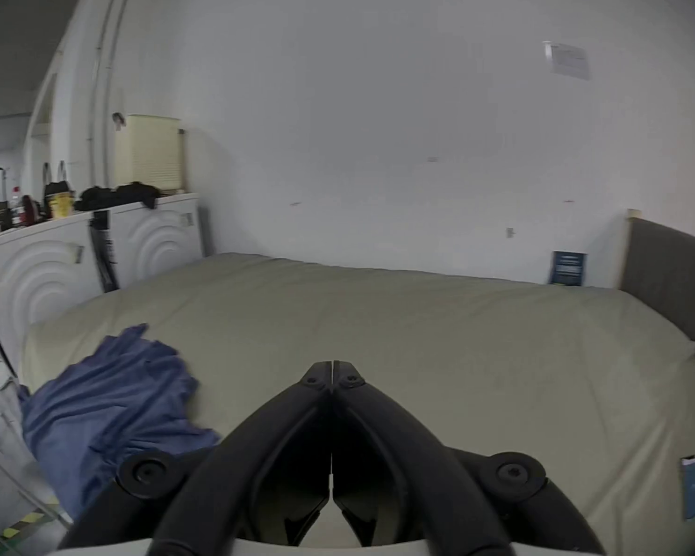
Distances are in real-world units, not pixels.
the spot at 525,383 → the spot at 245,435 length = 561mm
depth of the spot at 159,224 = 1080mm
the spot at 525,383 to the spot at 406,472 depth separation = 381mm
